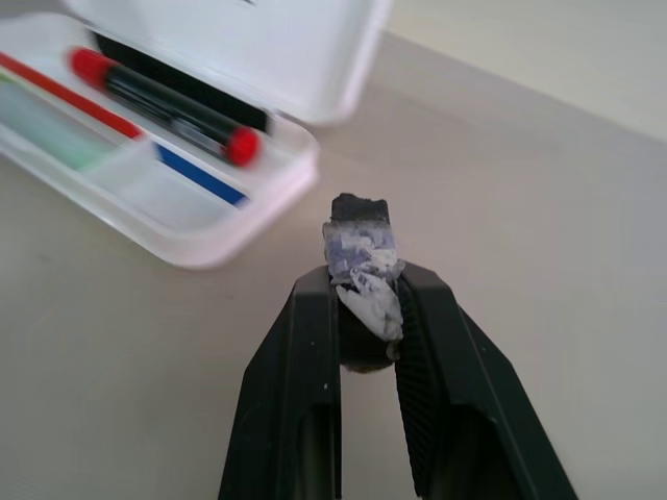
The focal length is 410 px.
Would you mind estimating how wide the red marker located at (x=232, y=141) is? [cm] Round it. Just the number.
2
